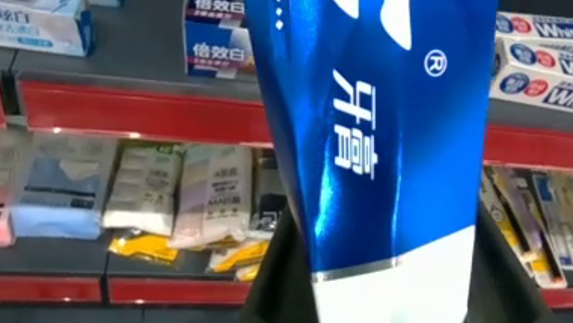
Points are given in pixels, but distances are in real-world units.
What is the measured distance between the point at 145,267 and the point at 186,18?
487 millimetres

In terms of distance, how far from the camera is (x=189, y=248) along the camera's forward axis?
0.78 meters

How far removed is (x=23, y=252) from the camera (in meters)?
0.75

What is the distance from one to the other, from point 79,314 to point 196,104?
86.2cm

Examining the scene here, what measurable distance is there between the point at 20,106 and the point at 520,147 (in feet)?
1.43

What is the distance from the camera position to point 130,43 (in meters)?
0.44

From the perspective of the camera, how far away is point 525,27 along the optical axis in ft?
1.54

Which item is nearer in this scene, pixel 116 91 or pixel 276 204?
pixel 116 91

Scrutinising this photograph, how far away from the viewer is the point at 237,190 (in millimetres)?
761

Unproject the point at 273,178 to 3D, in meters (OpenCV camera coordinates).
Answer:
(-0.022, 0.030, 0.774)

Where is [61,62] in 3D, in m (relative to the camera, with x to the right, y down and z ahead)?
(-0.177, -0.076, 0.414)

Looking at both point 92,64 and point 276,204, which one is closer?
point 92,64

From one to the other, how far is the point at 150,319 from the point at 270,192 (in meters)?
0.53

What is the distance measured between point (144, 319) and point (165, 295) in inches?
15.11

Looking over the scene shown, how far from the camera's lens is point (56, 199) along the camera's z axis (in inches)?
29.82

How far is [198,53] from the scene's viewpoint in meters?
0.41

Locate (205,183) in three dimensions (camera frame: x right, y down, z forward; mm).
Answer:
(-127, 37, 785)

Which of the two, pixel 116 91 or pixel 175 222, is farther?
pixel 175 222

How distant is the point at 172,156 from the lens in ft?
2.79

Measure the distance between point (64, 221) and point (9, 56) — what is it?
39.7cm

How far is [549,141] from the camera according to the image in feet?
1.50
